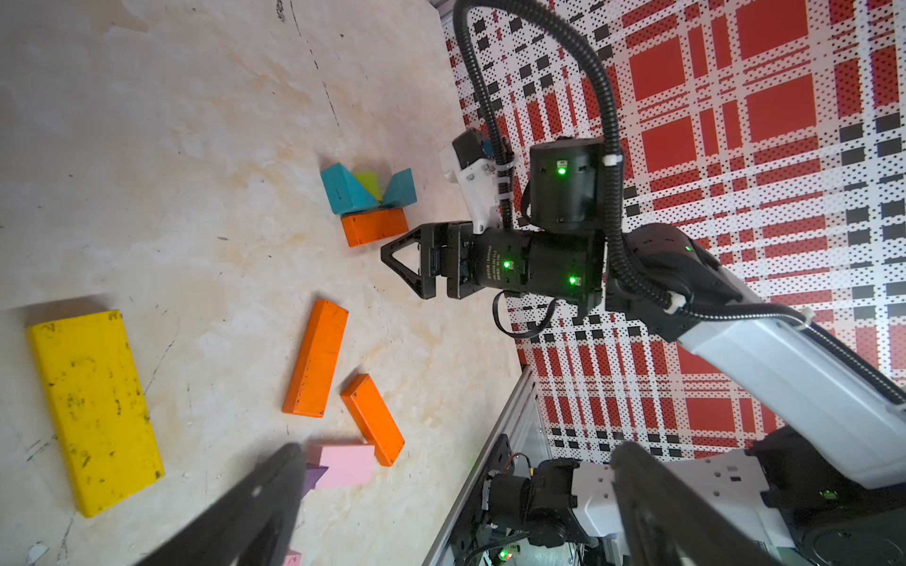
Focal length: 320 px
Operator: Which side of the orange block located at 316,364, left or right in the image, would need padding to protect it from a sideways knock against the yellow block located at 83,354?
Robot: left
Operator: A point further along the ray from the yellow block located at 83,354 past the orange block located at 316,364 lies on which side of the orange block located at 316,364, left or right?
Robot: right
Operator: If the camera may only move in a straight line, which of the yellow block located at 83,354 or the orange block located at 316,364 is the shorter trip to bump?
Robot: the yellow block
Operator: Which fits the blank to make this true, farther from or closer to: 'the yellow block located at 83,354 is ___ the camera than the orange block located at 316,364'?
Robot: closer to
